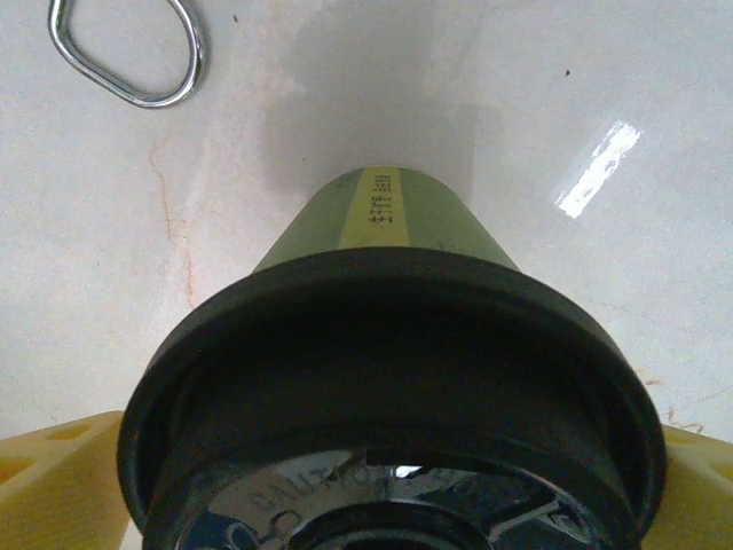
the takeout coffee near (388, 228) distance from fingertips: 4cm
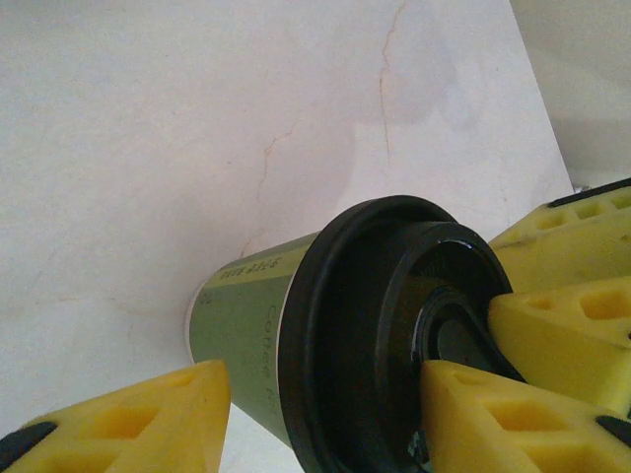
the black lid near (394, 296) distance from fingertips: 3cm
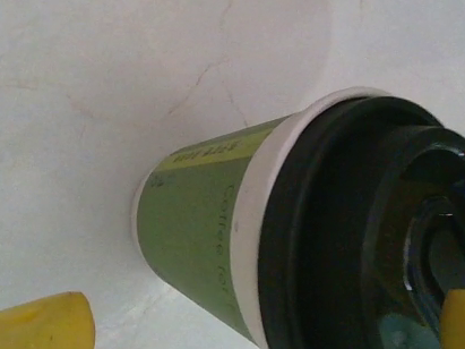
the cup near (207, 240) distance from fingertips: 3cm
